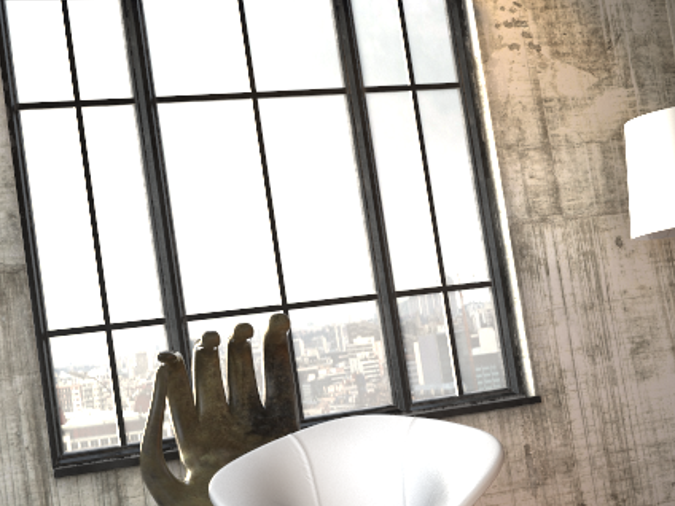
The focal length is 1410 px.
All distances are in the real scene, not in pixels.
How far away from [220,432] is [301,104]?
6.04 ft

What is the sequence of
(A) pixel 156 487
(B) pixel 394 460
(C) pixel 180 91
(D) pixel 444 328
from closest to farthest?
1. (B) pixel 394 460
2. (A) pixel 156 487
3. (C) pixel 180 91
4. (D) pixel 444 328

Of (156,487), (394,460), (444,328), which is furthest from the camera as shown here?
(444,328)

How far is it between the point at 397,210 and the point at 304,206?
1.67 ft

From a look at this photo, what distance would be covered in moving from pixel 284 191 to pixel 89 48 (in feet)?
3.77

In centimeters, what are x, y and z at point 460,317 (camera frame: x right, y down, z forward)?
(62, 33, 716)

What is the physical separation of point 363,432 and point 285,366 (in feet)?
2.46

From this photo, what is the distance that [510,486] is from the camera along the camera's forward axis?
7.01 m

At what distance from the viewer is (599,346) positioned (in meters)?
7.38

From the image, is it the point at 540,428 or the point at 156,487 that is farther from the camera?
the point at 540,428

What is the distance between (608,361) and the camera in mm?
7388

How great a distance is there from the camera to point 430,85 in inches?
287

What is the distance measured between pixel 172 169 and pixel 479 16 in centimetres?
188

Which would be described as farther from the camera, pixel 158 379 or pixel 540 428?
pixel 540 428

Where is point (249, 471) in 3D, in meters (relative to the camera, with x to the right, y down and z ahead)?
(-0.32, 0.80, 5.15)

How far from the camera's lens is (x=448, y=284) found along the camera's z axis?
7.15 metres

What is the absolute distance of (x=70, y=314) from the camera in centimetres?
625

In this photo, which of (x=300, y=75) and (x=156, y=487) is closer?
(x=156, y=487)

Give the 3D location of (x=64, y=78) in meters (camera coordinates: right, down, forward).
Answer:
(-1.25, -0.80, 6.41)

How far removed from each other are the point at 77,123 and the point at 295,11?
1.30m

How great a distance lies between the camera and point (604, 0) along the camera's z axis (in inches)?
305

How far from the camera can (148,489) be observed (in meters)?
5.68

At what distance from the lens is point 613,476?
7291mm
